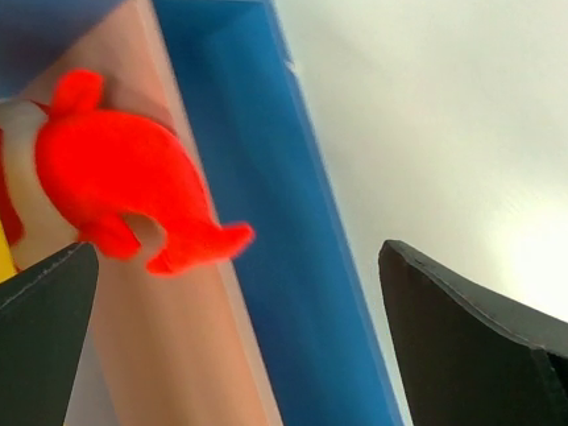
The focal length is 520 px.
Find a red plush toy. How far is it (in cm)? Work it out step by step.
Pixel: (71, 165)
Endpoints: (77, 70), (135, 253)
Apparent size = sqrt((135 - 77)^2 + (253 - 70)^2) = 192 px
True size ≈ 12.0 cm
Depth = focal length * true size / apparent size = 520 * 12.0 / 192 = 32.5 cm
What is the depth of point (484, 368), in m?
0.085
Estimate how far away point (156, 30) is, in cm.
33.2
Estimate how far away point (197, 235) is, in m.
0.295
